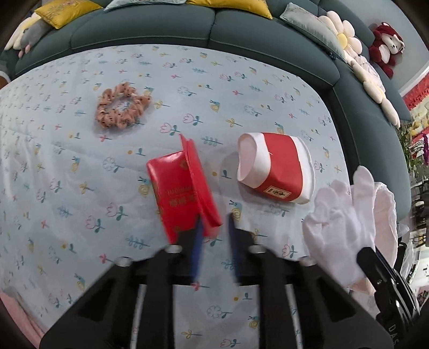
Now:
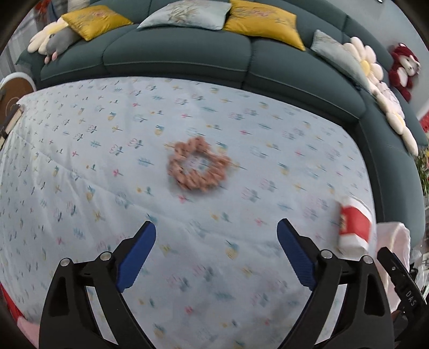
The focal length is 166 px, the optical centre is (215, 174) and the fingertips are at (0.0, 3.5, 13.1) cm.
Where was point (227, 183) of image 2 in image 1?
[146, 119]
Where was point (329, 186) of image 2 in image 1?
[276, 124]
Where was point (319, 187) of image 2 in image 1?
[261, 124]
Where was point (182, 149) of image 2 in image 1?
[108, 95]
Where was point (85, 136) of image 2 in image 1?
[40, 105]
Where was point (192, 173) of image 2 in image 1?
[111, 112]
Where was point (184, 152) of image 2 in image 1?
[110, 97]
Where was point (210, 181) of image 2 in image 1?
[126, 117]
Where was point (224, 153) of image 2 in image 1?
[148, 94]
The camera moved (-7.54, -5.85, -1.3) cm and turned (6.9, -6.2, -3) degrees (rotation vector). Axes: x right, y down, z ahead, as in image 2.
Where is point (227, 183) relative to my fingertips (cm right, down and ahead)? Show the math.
Match in image 1: (146, 119)
Lens distortion: too large to triangulate
Estimated depth ≈ 21.0 cm
Right of the camera = (x - centre x) * depth / focal length = (227 - 215) * 21.0 / 166 = 1.5 cm
Down from the camera = (y - centre y) * depth / focal length = (183 - 174) * 21.0 / 166 = 1.1 cm
Offset = (right, down, depth) - fingertips = (1.5, 1.1, 21.0) - (0.0, 3.5, 13.1) = (1.5, -2.4, 7.9) cm
Between the fingers? no
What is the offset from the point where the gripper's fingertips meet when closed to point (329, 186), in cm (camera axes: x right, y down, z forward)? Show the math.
Match in image 1: (276, 124)
Lens distortion: too large to triangulate
Estimated depth ≈ 23.1 cm
Right of the camera ≈ 19.4 cm
Down from the camera ≈ 1.9 cm
Offset = (right, down, depth) - fingertips = (19.4, 1.9, 23.1) - (0.0, 3.5, 13.1) = (19.4, -1.6, 10.0) cm
Between the fingers? no
